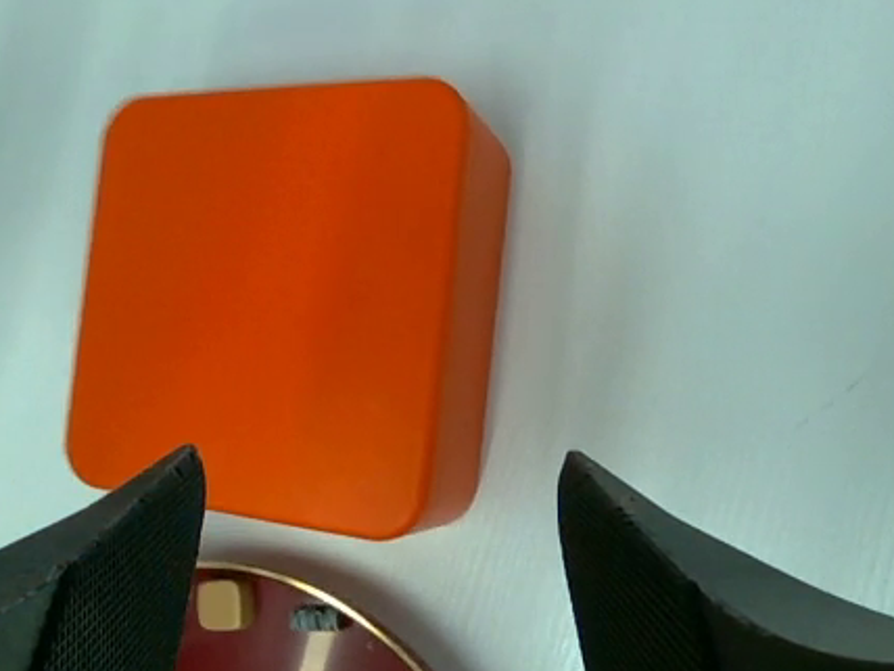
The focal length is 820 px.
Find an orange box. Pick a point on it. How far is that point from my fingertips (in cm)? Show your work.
Where the fingertips would meet: at (378, 474), depth ≈ 14.9 cm
Orange box: at (295, 256), depth ≈ 33.5 cm
Forward = object depth − fingertip depth = 33.5 − 14.9 = 18.6 cm
Right of the fingertips ≈ -3.7 cm
Down from the fingertips ≈ -6.7 cm
Distance = √(forward² + right² + down²) = √(18.6² + (-3.7)² + (-6.7)²) = 20.1 cm
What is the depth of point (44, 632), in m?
0.081
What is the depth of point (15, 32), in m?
0.506
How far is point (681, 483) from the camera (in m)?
0.331
